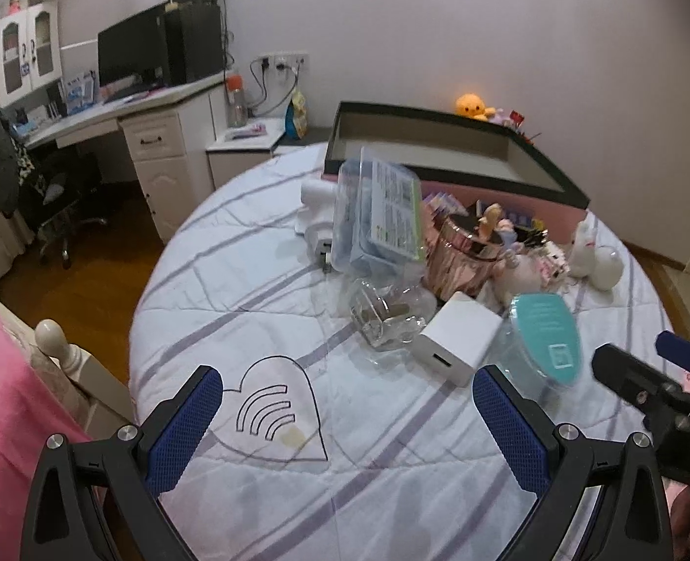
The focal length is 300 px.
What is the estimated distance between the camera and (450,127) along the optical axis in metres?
0.411

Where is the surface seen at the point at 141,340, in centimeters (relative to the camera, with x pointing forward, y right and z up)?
(17.3, -14.1, -4.2)

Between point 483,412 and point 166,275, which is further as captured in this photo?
point 166,275

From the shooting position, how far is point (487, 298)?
21.5 cm

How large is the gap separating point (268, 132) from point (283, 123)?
0.413 ft

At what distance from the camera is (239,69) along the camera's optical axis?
45.61 inches

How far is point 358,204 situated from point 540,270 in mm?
164

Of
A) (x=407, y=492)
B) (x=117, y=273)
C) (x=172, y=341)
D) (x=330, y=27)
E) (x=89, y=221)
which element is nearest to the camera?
(x=407, y=492)

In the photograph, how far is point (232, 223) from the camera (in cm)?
26.2

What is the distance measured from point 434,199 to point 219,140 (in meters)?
1.235

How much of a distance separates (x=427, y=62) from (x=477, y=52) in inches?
9.79

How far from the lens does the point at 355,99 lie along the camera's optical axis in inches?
49.46

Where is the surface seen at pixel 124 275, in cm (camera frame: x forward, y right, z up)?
(116.0, -104.1, 2.4)

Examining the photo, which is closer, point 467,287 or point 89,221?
point 467,287

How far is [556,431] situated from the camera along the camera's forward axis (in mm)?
63

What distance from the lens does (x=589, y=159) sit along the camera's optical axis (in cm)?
121.3

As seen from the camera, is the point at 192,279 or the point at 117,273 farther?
the point at 117,273

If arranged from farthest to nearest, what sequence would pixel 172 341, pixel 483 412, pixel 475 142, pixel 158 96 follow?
1. pixel 158 96
2. pixel 475 142
3. pixel 172 341
4. pixel 483 412

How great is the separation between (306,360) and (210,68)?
4.639 ft

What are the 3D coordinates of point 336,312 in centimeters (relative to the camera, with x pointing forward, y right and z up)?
(19.7, -0.5, -2.1)

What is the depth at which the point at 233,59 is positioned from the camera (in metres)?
1.119

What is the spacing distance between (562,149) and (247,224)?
173.8cm

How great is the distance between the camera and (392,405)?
0.153 meters
